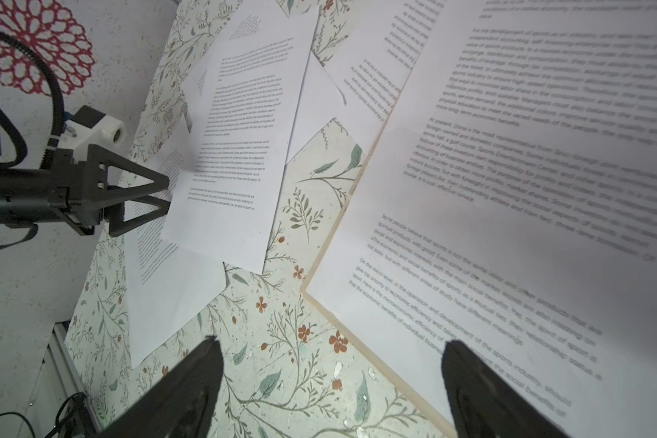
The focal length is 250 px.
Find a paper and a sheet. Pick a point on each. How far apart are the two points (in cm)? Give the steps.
Paper: pixel (175, 280), depth: about 34.3 cm
Sheet: pixel (220, 217), depth: about 31.9 cm
Difference across the image: about 10.8 cm
Depth difference = 34.3 - 31.9 = 2.4 cm
Distance = sqrt(difference across the image^2 + depth difference^2) = sqrt(10.8^2 + 2.4^2) = 11.1 cm
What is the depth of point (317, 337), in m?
0.217
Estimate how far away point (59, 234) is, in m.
0.525
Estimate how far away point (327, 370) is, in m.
0.207
